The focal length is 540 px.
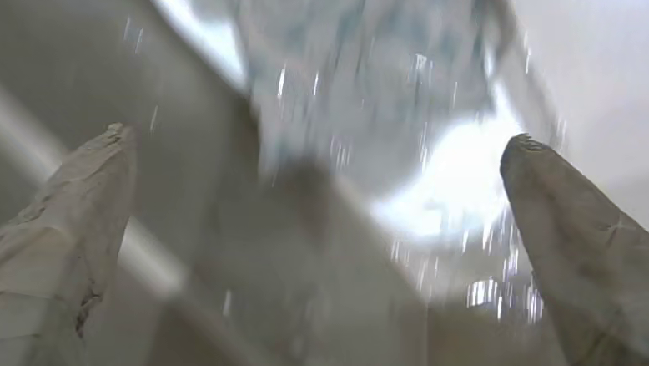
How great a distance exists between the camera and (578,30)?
0.868ft

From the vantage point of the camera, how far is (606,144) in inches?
11.90

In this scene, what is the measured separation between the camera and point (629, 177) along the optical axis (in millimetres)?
314

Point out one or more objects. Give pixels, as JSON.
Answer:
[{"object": "blurred white pack", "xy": [358, 7]}]

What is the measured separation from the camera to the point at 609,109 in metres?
0.288

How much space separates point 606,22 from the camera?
0.853ft
